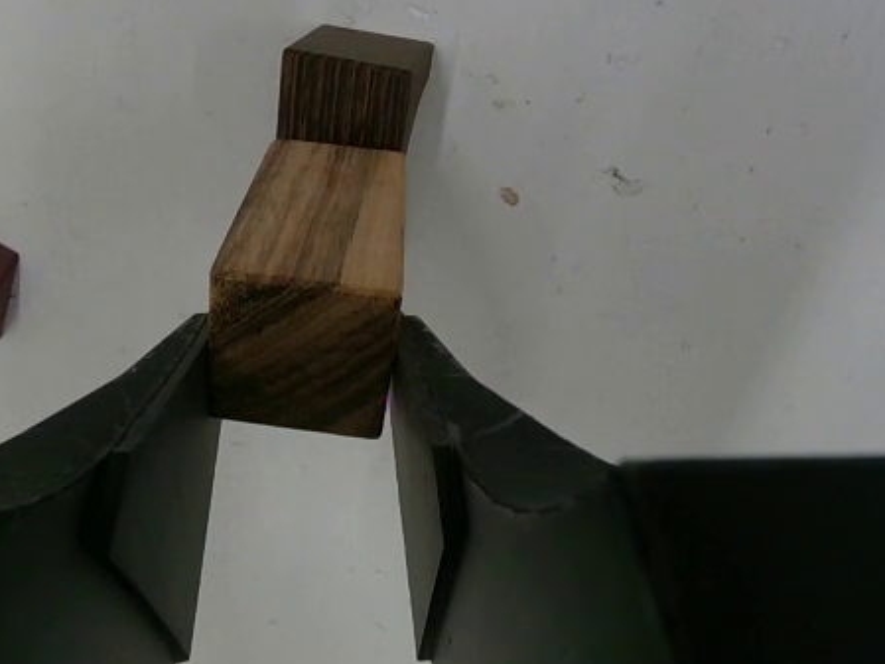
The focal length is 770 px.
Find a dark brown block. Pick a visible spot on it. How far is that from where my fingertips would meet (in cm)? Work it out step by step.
Where the fingertips would meet: pixel (302, 329), depth ≈ 14.9 cm
Dark brown block: pixel (351, 85), depth ≈ 16.8 cm
Ahead = object depth - fingertip depth = 16.8 - 14.9 = 1.9 cm
Right of the fingertips ≈ 1.0 cm
Down from the fingertips ≈ -5.1 cm
Distance = sqrt(ahead^2 + right^2 + down^2) = sqrt(1.9^2 + 1.0^2 + (-5.1)^2) = 5.5 cm
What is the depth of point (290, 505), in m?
0.273
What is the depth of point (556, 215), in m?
0.198
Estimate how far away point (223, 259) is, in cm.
12.5
